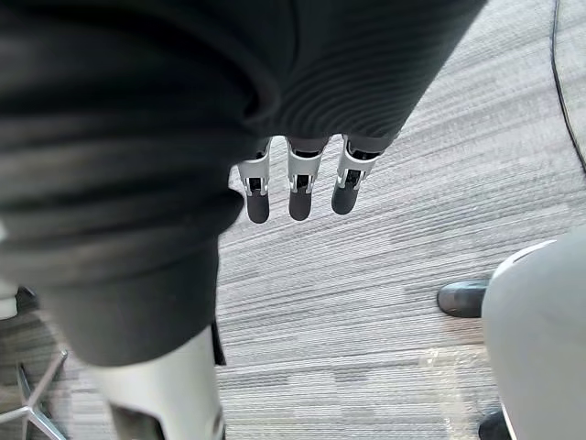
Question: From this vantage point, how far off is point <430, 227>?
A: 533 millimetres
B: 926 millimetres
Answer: A: 533 millimetres

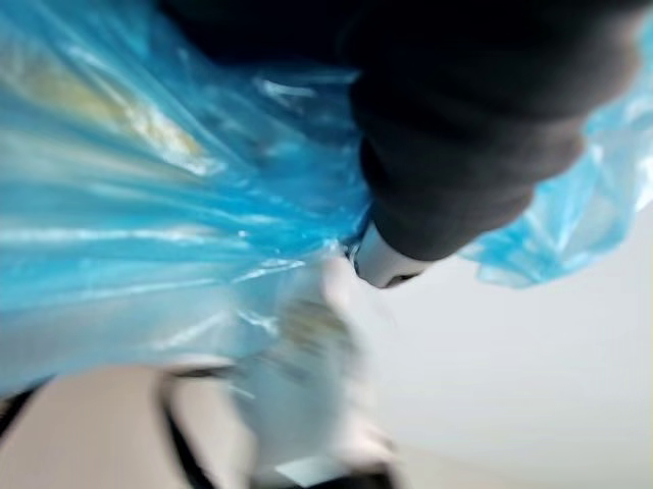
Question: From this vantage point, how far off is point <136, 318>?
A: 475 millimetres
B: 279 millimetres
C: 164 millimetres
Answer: C: 164 millimetres

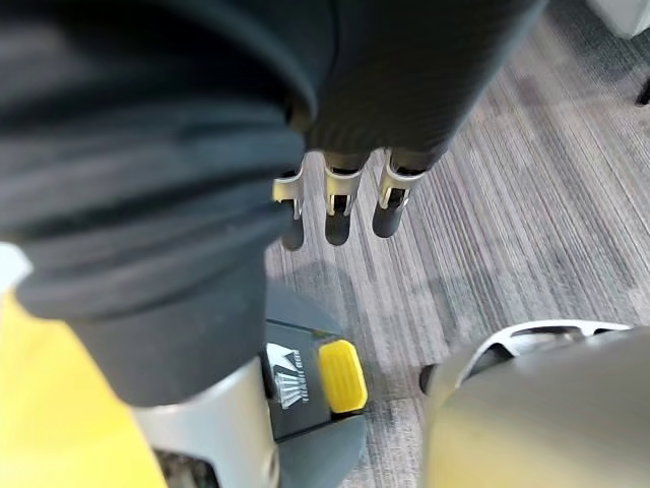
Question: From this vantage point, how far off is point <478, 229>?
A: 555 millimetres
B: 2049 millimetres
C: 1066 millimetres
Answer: A: 555 millimetres

